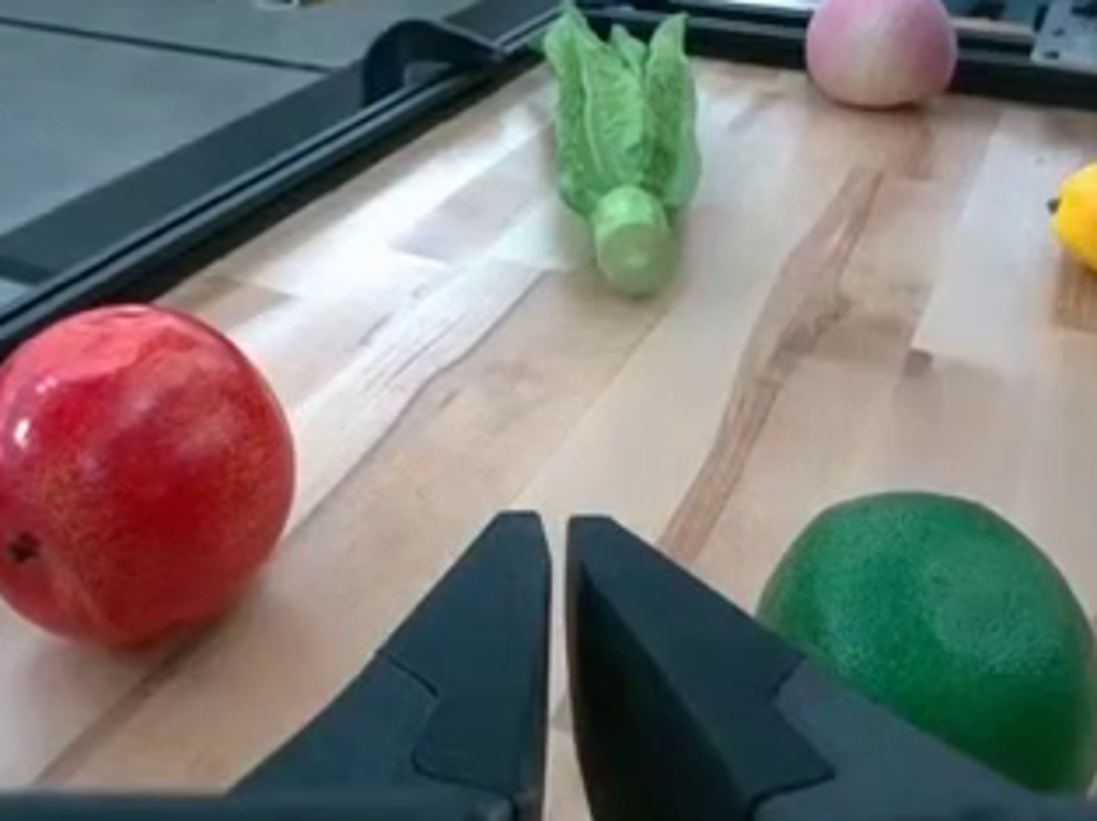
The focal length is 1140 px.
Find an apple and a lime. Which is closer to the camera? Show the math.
Apple: pixel (127, 466), depth ≈ 25.2 cm
Lime: pixel (934, 637), depth ≈ 20.8 cm
Compare the depths: 20.8 < 25.2
Answer: lime
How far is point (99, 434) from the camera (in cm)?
25.2
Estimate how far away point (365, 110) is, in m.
0.611
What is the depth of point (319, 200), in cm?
53.5
